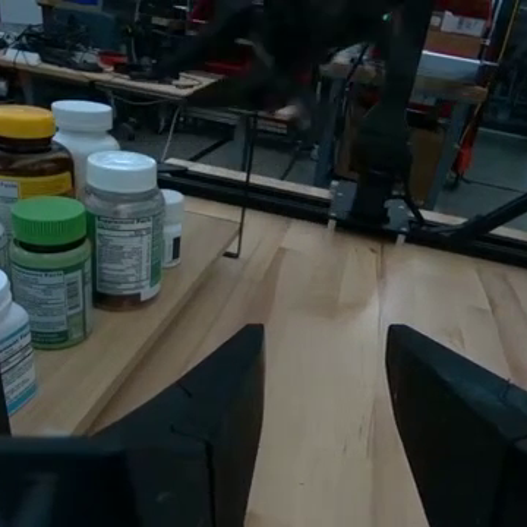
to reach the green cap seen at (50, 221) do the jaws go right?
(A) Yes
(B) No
B
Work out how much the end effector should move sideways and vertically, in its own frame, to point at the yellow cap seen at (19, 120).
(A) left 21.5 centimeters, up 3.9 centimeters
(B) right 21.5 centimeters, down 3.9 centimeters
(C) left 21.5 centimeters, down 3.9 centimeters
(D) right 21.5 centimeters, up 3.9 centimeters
A
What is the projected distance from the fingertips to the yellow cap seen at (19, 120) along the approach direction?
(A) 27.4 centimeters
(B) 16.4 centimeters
A
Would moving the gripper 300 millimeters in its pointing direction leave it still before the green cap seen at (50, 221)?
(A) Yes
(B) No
B
